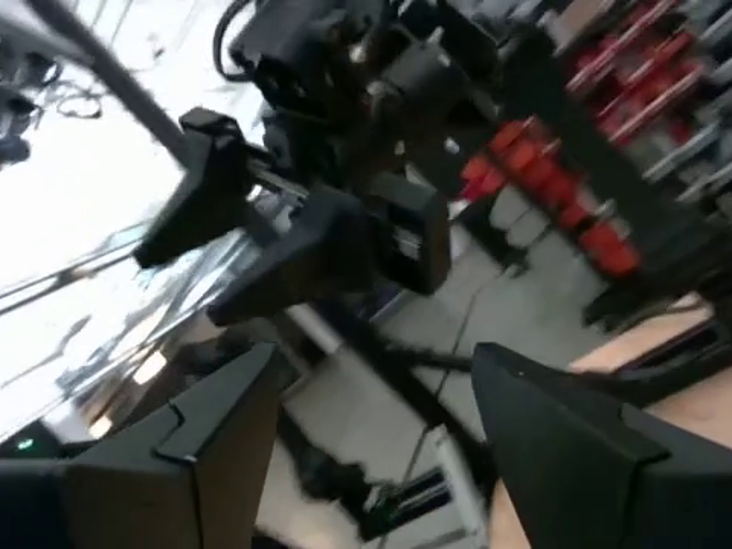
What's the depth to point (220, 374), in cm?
Approximately 8.5 cm.
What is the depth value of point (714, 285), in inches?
Approximately 21.3 in.
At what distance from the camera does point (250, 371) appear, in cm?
Approximately 8.7 cm.
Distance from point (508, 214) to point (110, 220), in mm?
Approximately 2766 mm.
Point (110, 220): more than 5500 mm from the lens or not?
No.
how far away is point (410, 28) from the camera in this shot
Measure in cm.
Approximately 31.6 cm.
